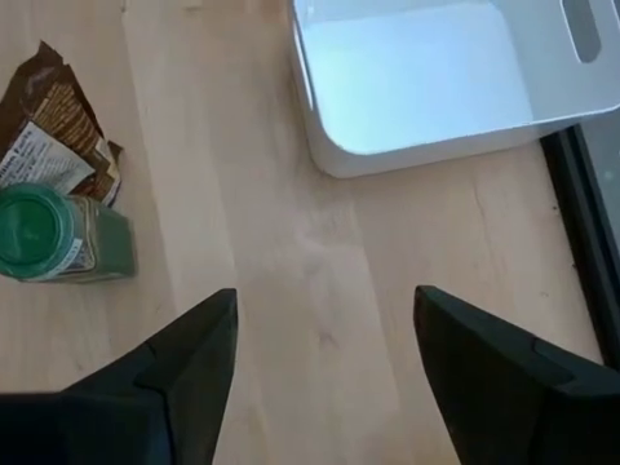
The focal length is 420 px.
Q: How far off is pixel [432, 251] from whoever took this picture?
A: Approximately 31.6 cm
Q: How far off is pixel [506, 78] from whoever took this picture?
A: Approximately 33.6 cm
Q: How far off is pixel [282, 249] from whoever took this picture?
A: Approximately 30.1 cm
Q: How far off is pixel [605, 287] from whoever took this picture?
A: Approximately 31.3 cm
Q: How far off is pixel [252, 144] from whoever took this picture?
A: Approximately 30.8 cm
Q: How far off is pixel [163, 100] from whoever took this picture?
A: Approximately 30.4 cm
